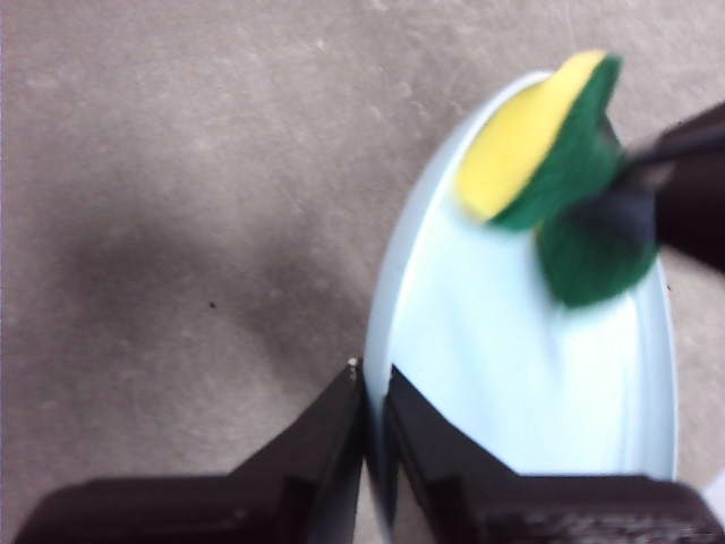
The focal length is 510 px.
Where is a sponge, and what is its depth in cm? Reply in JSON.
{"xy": [542, 155], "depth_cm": 16.4}
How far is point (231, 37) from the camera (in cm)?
32.1
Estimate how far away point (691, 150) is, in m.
0.176
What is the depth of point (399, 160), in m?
0.346
